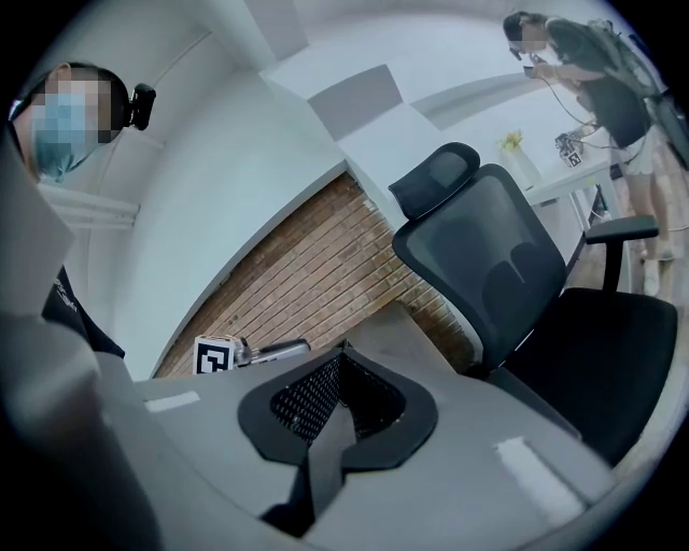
1. Tell me the distance from the viewpoint to point column 310, row 308.
84.2 cm
2. For this image, determine the depth of point column 306, row 226.
82.3 cm
3. What depth does the camera see point column 457, row 344 at?
75.1 cm
4. Let me check the distance from point column 306, row 226 to point column 374, row 337.
62.3 cm
